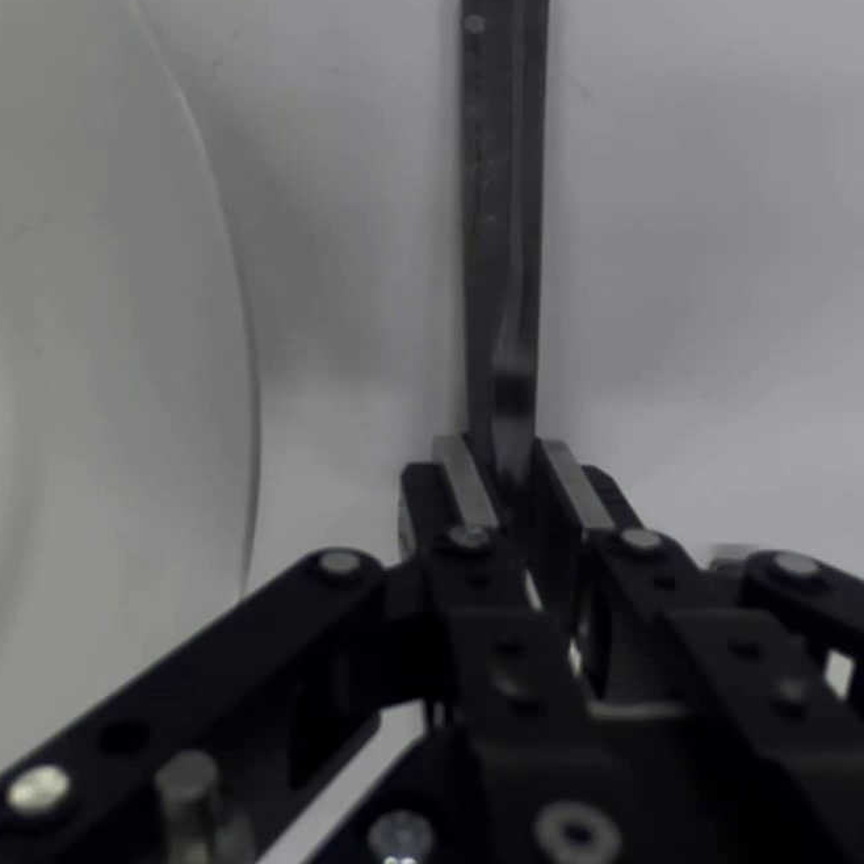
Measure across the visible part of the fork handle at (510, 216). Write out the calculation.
True size ≈ 1.4 cm
Opposite edges: (460, 216), (542, 216)
Size in pixels = 542 - 460 = 82 px
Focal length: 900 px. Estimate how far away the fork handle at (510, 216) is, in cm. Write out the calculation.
Depth = focal length * true size / size in pixels = 900 * 1.4 / 82 = 15.4 cm
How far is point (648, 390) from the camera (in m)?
0.166
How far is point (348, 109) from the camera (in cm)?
16.3
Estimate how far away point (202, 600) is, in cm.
14.9
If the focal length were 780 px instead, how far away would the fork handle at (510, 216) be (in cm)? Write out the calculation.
Depth = focal length * true size / size in pixels = 780 * 1.4 / 82 = 13.3 cm
